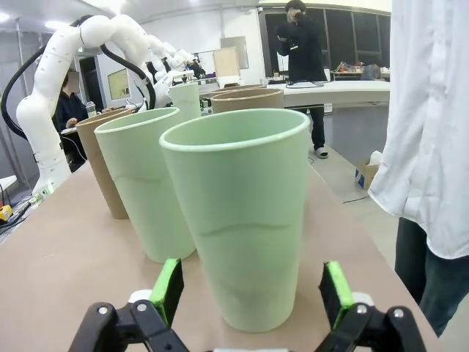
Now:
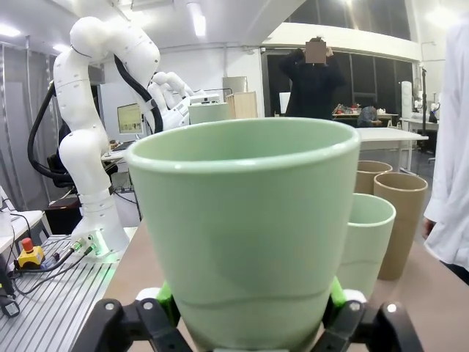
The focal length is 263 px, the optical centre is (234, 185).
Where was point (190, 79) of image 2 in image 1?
[186, 42]
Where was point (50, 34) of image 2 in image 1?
[42, 14]
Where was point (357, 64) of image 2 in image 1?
[360, 23]
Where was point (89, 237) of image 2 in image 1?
[43, 192]
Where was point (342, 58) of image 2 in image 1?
[343, 16]
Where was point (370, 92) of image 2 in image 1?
[374, 50]
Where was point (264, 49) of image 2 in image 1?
[261, 9]
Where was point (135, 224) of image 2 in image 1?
hidden
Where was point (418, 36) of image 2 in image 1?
out of view
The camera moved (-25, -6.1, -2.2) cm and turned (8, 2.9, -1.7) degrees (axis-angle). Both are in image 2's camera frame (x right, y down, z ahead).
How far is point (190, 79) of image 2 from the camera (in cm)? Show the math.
Match in image 1: (186, 42)
Lens distortion: too large to triangulate
Estimated depth ≈ 546.3 cm
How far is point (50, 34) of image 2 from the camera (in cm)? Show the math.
Match in image 1: (42, 14)
Lens distortion: too large to triangulate
Estimated depth ≈ 291.7 cm
